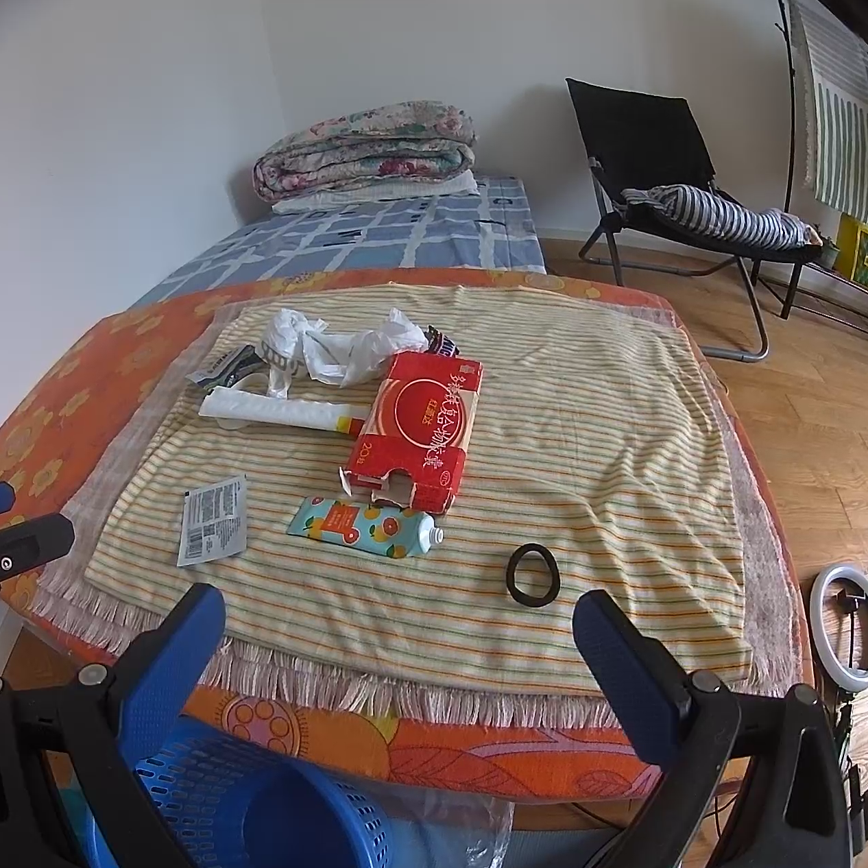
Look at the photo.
hey which is further back, the white tube @ [275, 408] or the teal fruit-print tube @ [364, 526]
white tube
Please work out how wide the teal fruit-print tube @ [364, 526] is. Give it in centimeters.
3.3
Say the depth of the torn red box. Give it in centimeters.
31.7
Tell me the distance from the camera to the grey sachet. Give it in centimeters.
31.0
I want to know how far the blue basket is from the camera. Give it in centimeters.
35.3
